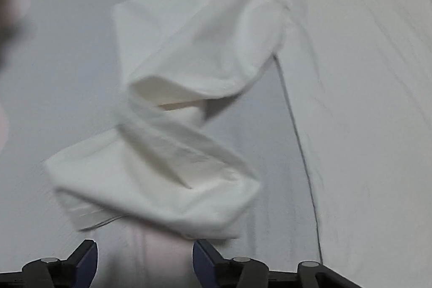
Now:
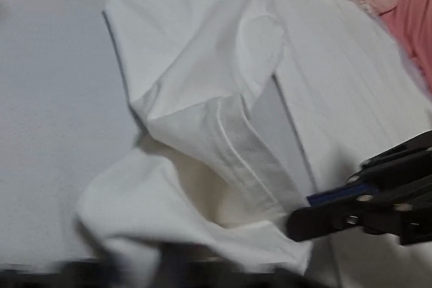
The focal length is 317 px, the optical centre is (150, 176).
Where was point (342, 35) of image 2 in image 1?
[382, 8]
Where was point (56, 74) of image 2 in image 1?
[65, 77]
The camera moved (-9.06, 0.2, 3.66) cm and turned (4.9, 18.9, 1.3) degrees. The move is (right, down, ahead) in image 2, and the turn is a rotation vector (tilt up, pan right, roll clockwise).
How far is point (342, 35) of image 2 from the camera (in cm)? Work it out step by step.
Same point in image 1: (382, 8)
Lens distortion: too large to triangulate
Estimated depth ≈ 39.1 cm
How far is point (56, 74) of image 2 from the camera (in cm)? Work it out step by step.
Same point in image 1: (65, 77)
Lens distortion: too large to triangulate
Estimated depth ≈ 17.6 cm
